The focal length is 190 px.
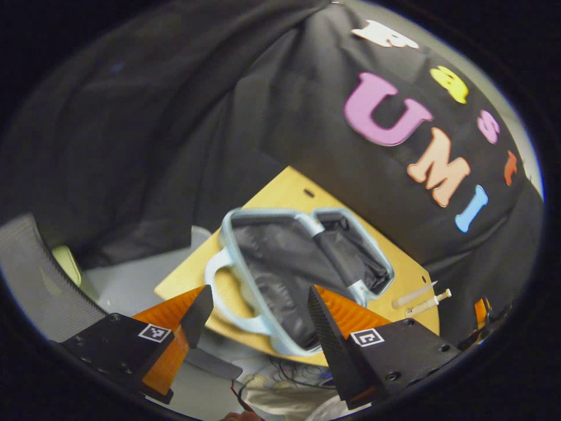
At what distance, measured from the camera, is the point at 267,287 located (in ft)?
0.872

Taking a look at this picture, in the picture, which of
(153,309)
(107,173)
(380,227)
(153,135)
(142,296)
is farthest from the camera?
(380,227)

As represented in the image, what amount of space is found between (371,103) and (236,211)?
70.1 cm

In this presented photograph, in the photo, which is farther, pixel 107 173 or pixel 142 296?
pixel 142 296

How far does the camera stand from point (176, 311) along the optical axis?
0.082 m

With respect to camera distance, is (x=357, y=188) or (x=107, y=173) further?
(x=357, y=188)

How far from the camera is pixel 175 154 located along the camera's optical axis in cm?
62.9

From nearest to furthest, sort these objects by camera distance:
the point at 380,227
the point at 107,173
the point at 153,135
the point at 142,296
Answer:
the point at 107,173
the point at 153,135
the point at 142,296
the point at 380,227

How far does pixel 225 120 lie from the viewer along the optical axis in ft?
2.354

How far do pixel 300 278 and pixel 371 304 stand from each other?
0.290 metres

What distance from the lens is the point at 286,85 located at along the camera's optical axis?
61.2cm

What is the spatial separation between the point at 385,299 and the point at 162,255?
1028 mm

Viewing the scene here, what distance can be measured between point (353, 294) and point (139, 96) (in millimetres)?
771

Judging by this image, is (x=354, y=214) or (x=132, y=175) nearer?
(x=132, y=175)

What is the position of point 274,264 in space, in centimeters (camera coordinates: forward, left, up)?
(31.7, 1.0, -10.7)

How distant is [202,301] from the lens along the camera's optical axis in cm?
11.2

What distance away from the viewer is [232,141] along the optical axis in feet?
2.533

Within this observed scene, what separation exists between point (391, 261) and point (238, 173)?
2.764 ft

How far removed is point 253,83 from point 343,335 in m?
0.884

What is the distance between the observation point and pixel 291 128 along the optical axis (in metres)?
0.714

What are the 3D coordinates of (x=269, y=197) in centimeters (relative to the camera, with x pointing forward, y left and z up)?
(59.5, 3.6, 4.8)

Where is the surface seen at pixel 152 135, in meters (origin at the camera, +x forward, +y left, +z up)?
(0.467, 0.415, 0.290)

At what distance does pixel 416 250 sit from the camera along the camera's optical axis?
82.8 cm
